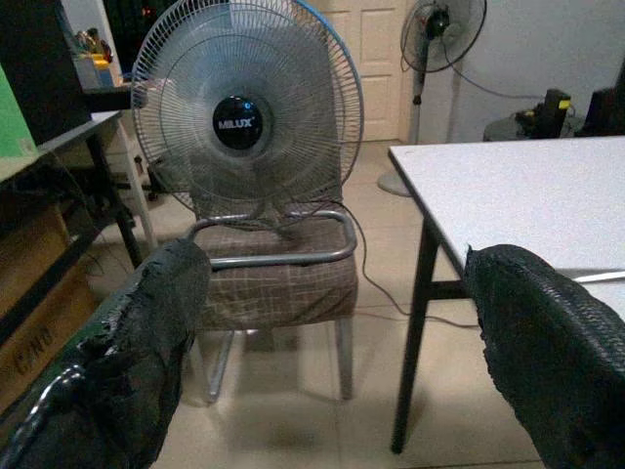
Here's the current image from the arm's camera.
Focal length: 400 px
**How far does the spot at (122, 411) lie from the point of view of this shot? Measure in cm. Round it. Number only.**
6

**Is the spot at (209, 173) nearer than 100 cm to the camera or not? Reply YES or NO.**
YES.

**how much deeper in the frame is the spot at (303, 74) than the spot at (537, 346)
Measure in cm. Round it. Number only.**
59

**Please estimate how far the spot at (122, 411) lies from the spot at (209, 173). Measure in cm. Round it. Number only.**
74

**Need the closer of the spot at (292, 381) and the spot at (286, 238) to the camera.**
spot at (286, 238)

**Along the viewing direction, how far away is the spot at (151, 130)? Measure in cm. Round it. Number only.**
73

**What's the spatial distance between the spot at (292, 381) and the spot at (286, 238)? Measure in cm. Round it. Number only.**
41

